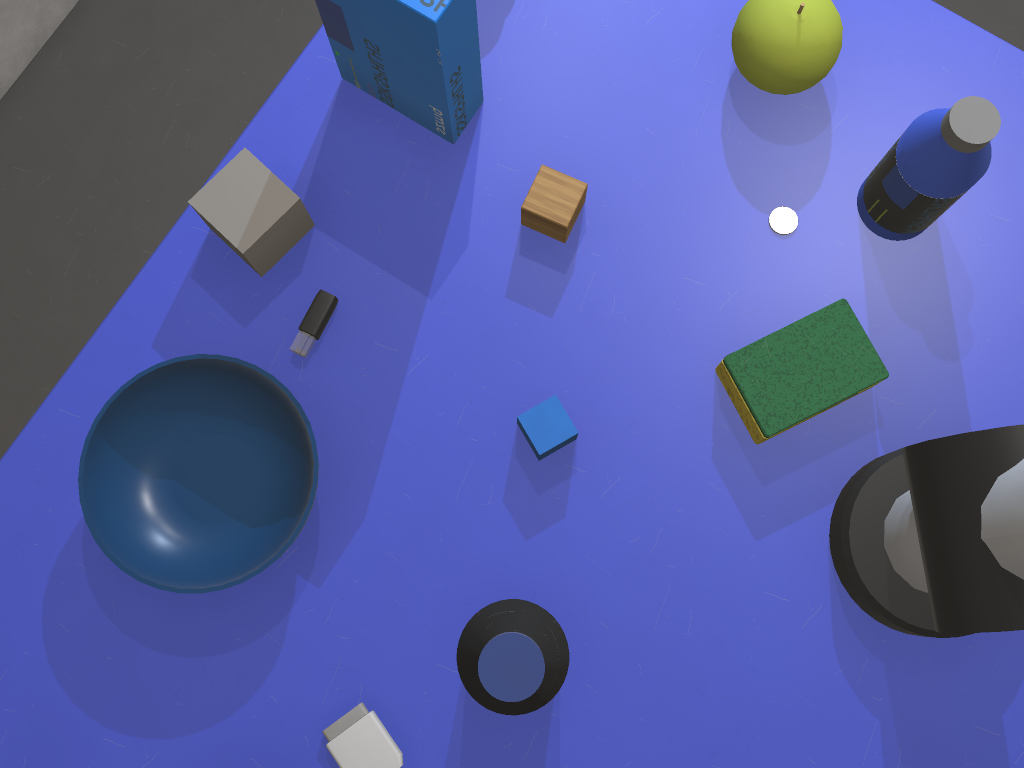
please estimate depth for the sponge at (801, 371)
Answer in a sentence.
The camera sees the sponge at (801, 371) at a depth of 70.7 cm.
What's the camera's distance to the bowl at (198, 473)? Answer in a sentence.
In camera coordinates, the bowl at (198, 473) has a depth of 73.0 cm.
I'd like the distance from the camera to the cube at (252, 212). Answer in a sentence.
Seen from the camera, the cube at (252, 212) lies at a depth of 71.4 cm.
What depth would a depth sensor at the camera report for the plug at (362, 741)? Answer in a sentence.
The photo places the plug at (362, 741) at a depth of 68.8 cm.
